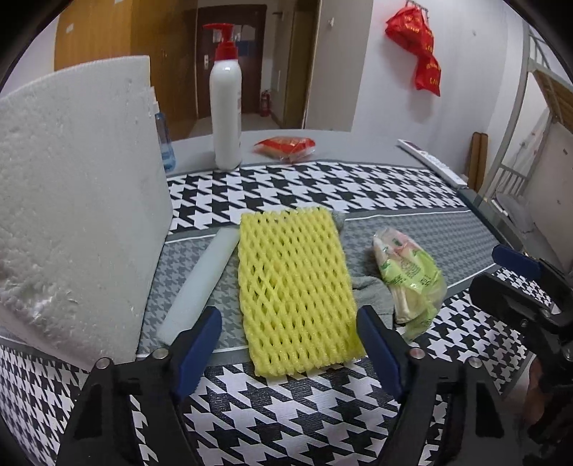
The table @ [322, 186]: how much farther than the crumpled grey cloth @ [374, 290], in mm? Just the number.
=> 114
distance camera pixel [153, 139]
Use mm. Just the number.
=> 136
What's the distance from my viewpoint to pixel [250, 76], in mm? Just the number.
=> 2647
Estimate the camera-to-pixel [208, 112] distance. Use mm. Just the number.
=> 2921
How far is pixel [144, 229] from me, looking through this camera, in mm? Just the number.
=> 137
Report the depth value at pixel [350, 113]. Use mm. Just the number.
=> 1117
